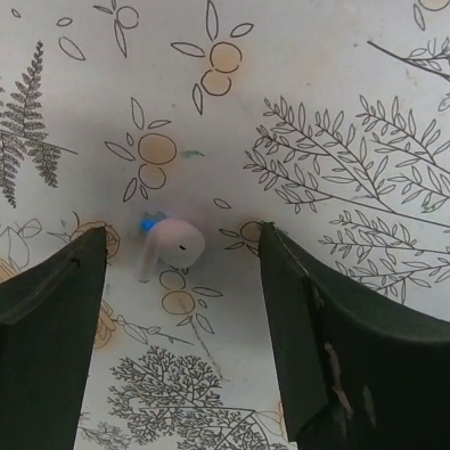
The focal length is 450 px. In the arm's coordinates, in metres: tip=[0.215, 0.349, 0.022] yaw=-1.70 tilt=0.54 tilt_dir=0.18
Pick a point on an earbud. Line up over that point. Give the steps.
Earbud: at (176, 242)
Spot straight below the gripper: (187, 228)
Offset right in the image ≈ -0.003 m
Offset up in the image ≈ -0.005 m
Image right, in the arm's axes = (cos(yaw), sin(yaw)) = (cos(-1.70), sin(-1.70)) = (-0.129, -0.992)
Image up, in the arm's axes = (-sin(yaw), cos(yaw)) = (0.992, -0.129)
Move = offset right × image right + offset up × image up = -0.003 × (-0.129, -0.992) + (-0.005) × (0.992, -0.129) = (-0.005, 0.004) m
Target = tip + move = (0.215, 0.349) + (-0.005, 0.004) = (0.210, 0.353) m
Distance to move = √((-0.005)² + 0.004²) = 0.006 m
Lined up before moving (within 0.02 m)? 0.006 < 0.02, so yes
